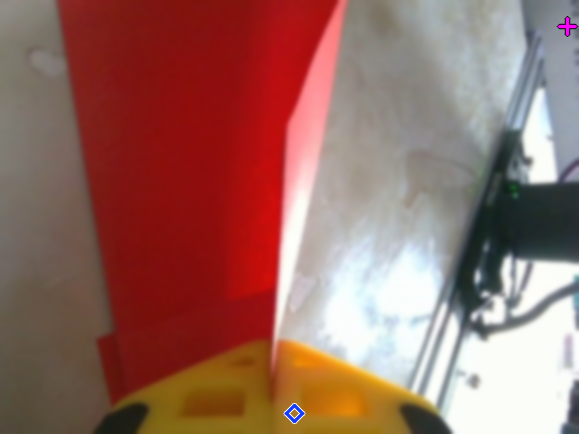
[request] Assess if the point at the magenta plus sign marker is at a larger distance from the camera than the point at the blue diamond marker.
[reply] Yes.
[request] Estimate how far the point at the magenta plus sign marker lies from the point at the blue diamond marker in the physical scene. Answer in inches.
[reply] Approx. 23.7 inches.
